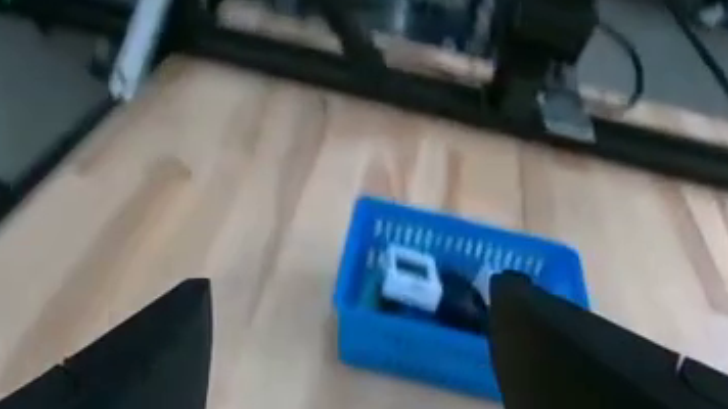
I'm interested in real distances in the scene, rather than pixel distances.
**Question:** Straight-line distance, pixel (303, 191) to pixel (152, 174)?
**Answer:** They're about 12 cm apart.

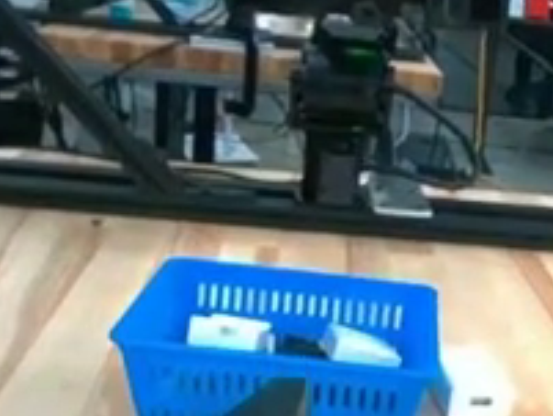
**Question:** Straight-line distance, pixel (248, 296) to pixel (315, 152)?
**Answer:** They're about 26 cm apart.

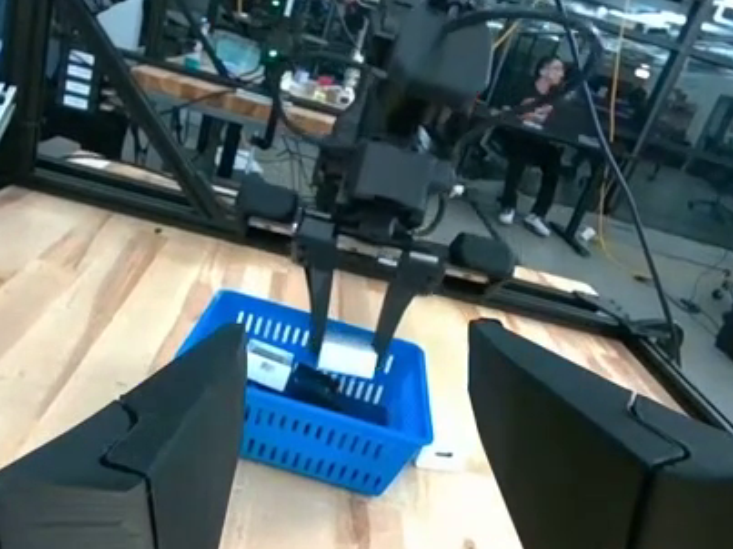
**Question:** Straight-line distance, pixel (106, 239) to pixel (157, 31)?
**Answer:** They're about 175 cm apart.

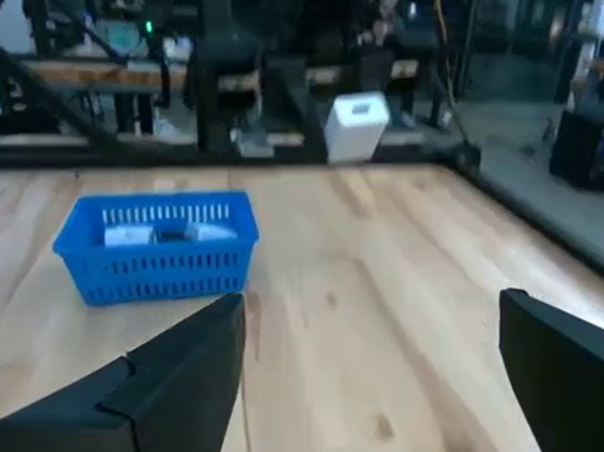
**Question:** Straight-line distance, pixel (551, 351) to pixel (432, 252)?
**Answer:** They're about 44 cm apart.

